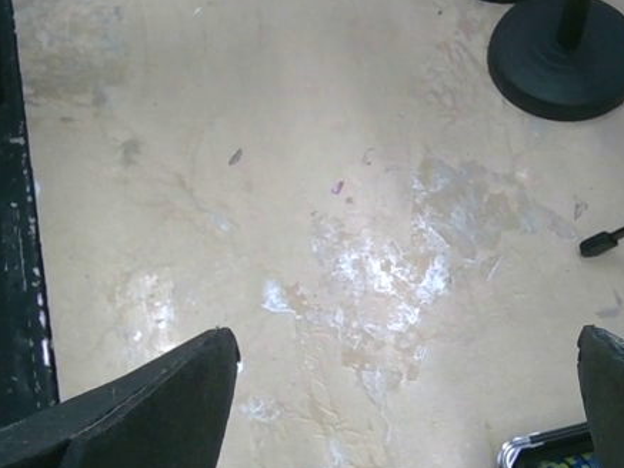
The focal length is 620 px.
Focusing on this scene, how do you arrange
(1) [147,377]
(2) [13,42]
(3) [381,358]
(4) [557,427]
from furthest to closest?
(2) [13,42], (3) [381,358], (4) [557,427], (1) [147,377]

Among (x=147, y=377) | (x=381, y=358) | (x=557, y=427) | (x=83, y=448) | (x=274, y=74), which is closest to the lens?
(x=83, y=448)

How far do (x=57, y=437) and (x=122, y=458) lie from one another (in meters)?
0.012

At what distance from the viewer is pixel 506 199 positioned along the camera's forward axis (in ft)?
1.307

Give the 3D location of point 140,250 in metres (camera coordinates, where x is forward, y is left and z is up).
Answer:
(0.431, 0.110, -0.012)

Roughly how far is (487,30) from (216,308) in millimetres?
285

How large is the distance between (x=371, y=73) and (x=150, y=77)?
0.168 m

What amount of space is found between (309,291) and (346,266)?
0.094 feet

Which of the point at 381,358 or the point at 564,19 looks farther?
the point at 564,19

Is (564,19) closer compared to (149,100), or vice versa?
(564,19)

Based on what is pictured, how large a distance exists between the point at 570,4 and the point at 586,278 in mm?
181

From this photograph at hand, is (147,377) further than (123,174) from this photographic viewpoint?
No

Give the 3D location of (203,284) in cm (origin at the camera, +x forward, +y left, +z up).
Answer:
(41.1, 6.7, -3.3)

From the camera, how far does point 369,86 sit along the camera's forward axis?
459mm

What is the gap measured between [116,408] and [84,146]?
1.351 feet

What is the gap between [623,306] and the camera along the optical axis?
35.2cm

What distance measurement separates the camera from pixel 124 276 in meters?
0.424

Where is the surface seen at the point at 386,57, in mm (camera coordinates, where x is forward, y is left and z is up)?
(467, -57, 131)

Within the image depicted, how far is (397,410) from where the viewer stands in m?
0.352

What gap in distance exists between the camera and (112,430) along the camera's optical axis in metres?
0.093

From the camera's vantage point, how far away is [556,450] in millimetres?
299

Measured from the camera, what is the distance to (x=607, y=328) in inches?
13.71

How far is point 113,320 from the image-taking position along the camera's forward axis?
16.20 inches
